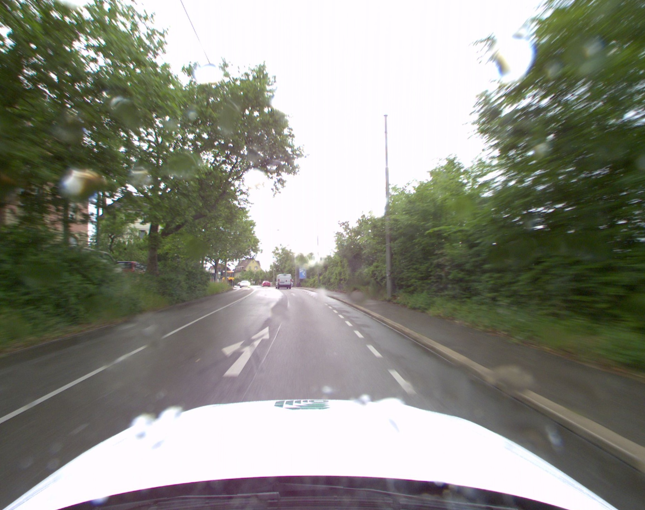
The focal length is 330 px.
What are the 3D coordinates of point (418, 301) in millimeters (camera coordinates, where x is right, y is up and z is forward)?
(3730, -1845, 13323)

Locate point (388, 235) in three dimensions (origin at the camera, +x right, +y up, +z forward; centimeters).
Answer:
(340, 98, 1793)

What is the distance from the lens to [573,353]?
18.7 feet

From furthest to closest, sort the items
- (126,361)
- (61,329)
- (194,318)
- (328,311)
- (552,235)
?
(328,311), (194,318), (61,329), (552,235), (126,361)

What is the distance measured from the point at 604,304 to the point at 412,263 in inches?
383

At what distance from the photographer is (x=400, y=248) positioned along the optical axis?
55.0 feet

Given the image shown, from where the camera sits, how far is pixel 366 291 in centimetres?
2305

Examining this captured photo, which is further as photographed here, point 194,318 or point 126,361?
point 194,318

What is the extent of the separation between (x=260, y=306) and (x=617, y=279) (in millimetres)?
13688

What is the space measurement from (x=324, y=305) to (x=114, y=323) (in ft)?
31.4

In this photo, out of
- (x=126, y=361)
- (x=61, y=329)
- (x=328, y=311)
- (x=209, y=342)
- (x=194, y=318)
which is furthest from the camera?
(x=328, y=311)

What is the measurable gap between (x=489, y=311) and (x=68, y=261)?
1258 cm

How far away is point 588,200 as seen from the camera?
658 cm

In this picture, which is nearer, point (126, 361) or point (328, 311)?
point (126, 361)

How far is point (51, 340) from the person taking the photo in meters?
8.29

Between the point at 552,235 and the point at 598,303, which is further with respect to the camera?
the point at 552,235

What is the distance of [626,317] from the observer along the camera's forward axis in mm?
5083

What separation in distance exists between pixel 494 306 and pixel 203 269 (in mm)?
21893

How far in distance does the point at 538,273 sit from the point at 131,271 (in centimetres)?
1826

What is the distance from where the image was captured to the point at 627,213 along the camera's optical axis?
5618 millimetres

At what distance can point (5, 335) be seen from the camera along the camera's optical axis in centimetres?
722

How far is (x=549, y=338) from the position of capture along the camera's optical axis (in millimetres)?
6443

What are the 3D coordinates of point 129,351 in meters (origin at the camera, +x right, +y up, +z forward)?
(-4.09, -2.01, 6.61)
